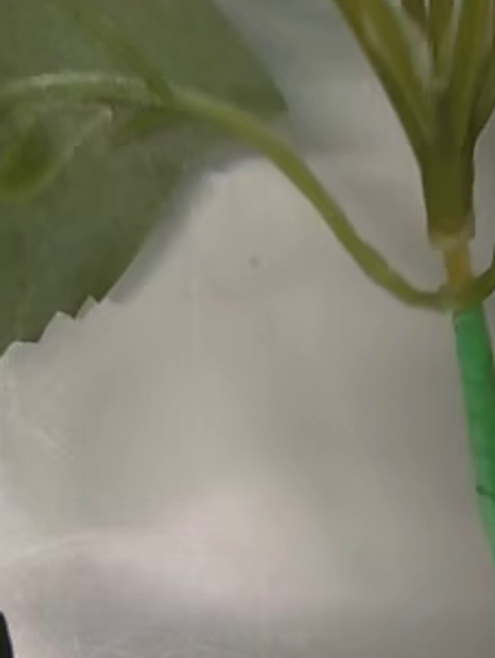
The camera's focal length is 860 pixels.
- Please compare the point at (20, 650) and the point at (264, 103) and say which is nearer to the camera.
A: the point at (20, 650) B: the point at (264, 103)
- B
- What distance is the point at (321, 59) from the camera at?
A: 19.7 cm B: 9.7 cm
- B
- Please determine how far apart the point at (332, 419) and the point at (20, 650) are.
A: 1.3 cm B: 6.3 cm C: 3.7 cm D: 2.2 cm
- B
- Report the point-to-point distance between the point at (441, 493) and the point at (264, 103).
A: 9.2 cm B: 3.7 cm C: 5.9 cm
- C
